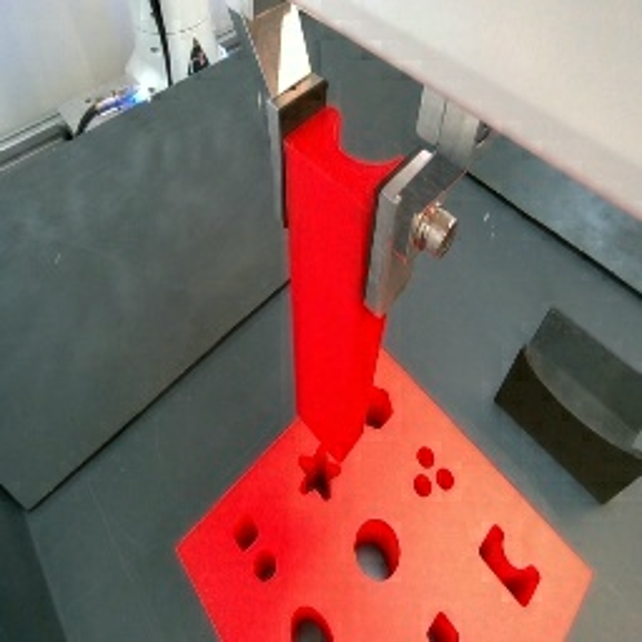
Estimate the real-world distance between the spot at pixel column 377, row 131 and the spot at pixel column 317, row 505. A rough figure will do.
=> Approx. 0.41 meters
Camera distance of the red board located at column 254, row 540? A rough figure will do.
=> Approx. 0.34 meters
quick check: the spot at pixel column 377, row 131 or the spot at pixel column 269, row 590 closer to cam?
=> The spot at pixel column 269, row 590
What depth does the camera see the spot at pixel column 33, row 287 at? A rough figure will do.
=> Approx. 0.35 meters
Less than 0.7 meters between the lens and the spot at pixel column 417, row 590?
=> Yes
Who is nearer to the camera, the spot at pixel column 317, row 505 or the spot at pixel column 512, row 307?
=> The spot at pixel column 317, row 505
